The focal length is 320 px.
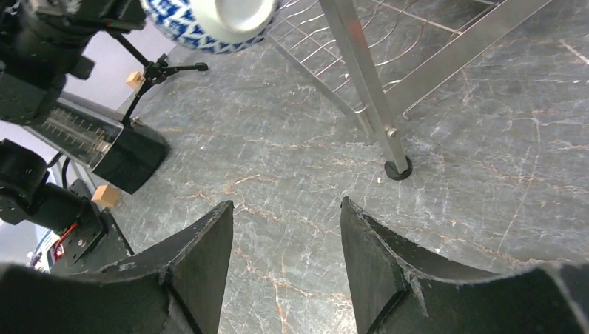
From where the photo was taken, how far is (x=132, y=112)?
2.116ft

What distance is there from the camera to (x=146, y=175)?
47.2 centimetres

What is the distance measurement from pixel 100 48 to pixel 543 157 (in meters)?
0.810

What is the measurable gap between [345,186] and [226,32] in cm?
16.8

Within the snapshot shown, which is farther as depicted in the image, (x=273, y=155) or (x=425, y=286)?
(x=273, y=155)

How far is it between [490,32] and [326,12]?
145 millimetres

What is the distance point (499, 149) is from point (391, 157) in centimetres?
8.4

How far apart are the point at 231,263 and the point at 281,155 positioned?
0.426ft

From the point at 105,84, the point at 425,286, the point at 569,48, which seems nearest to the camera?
the point at 425,286

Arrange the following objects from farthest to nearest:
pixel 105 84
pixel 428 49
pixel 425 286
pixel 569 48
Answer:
pixel 105 84 > pixel 428 49 > pixel 569 48 > pixel 425 286

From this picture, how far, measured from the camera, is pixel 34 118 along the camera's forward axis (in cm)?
33.0

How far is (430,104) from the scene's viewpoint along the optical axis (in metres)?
0.309

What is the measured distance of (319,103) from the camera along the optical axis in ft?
1.270

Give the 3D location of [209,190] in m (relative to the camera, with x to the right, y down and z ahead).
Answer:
(-0.105, 0.029, 0.396)

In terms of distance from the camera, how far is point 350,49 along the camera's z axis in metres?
0.183

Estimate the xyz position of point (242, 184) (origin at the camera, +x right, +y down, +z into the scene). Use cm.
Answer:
(-6.1, 2.1, 37.3)

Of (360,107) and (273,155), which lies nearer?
(360,107)

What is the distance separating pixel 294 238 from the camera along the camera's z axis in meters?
0.299

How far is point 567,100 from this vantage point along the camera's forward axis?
0.820 feet

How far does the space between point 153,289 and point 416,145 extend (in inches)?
10.72

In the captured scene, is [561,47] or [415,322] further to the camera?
[561,47]

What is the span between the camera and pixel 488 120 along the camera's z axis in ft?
0.892

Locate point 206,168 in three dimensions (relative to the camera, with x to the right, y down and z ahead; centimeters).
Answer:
(-11.8, 0.2, 42.4)
